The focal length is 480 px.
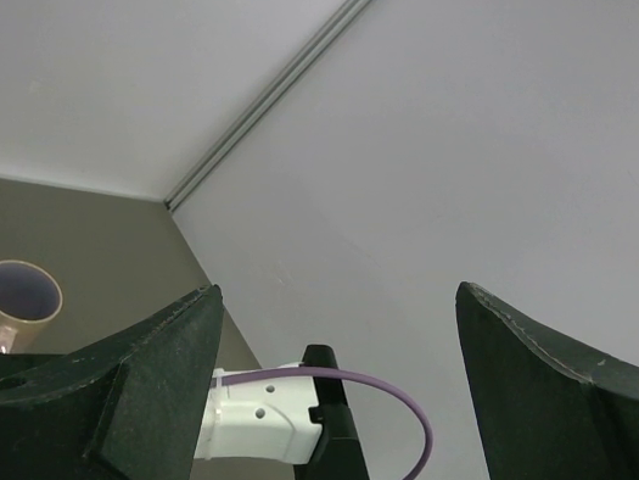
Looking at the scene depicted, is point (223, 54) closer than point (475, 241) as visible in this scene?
No

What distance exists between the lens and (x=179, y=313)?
0.116 metres

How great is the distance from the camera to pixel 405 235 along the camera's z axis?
0.892 meters

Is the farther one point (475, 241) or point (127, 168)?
point (127, 168)

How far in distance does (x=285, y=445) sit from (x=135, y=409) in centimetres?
29.9

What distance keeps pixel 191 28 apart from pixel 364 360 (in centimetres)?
67.6

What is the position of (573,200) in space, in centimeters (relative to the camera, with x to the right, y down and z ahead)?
(41.3, -6.4, 75.4)

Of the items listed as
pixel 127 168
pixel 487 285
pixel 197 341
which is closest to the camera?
pixel 197 341

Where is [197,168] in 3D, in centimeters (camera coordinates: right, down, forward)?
(-28.4, -16.7, 111.9)

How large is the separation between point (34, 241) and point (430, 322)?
26.52 inches

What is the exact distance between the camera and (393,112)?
0.916 metres

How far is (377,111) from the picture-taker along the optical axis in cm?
93.3

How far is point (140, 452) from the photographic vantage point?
3.61 inches

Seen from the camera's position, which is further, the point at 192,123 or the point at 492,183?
the point at 192,123

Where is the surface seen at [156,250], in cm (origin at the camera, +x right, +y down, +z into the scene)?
(-33.1, 2.1, 97.7)

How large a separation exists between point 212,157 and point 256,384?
82.3cm

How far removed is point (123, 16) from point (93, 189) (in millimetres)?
369

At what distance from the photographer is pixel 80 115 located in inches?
32.24

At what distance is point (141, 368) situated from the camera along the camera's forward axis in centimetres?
9.2

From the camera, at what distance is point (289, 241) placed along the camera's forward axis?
3.342 feet

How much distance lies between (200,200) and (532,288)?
756 millimetres

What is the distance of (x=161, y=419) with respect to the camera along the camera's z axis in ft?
0.334

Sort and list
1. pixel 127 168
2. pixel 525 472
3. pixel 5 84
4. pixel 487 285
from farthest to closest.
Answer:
pixel 127 168
pixel 487 285
pixel 5 84
pixel 525 472
